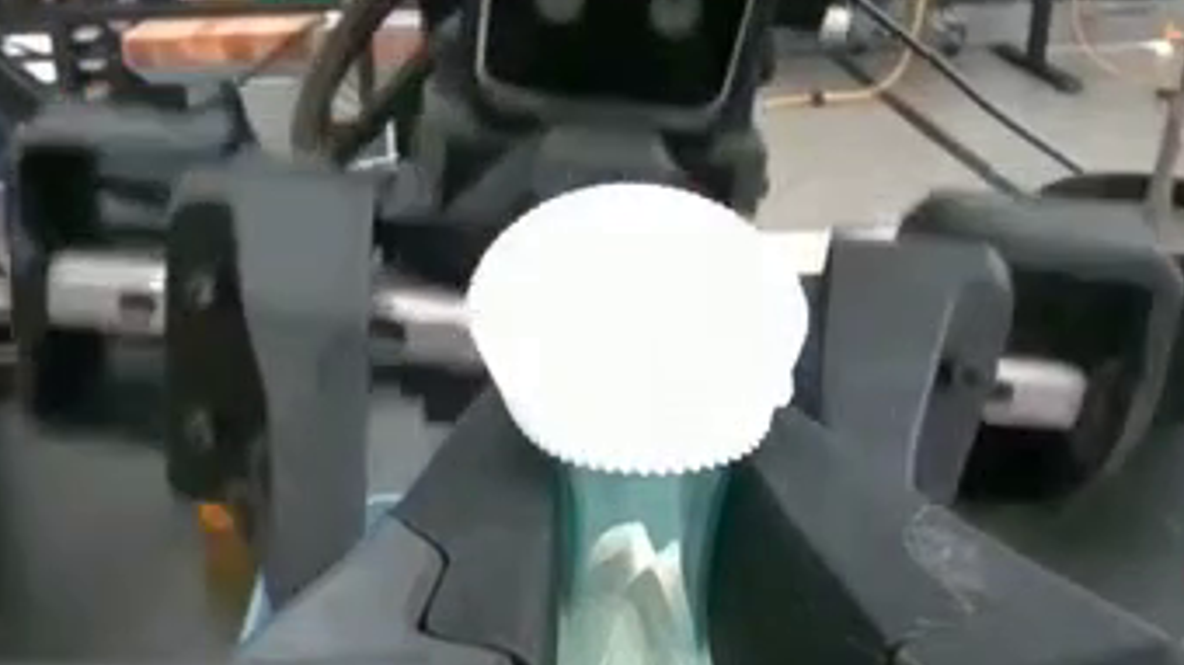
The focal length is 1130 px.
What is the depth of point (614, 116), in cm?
18.7
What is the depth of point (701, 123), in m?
0.186
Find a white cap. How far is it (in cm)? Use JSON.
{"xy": [635, 294], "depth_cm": 8.3}
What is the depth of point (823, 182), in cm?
324.8
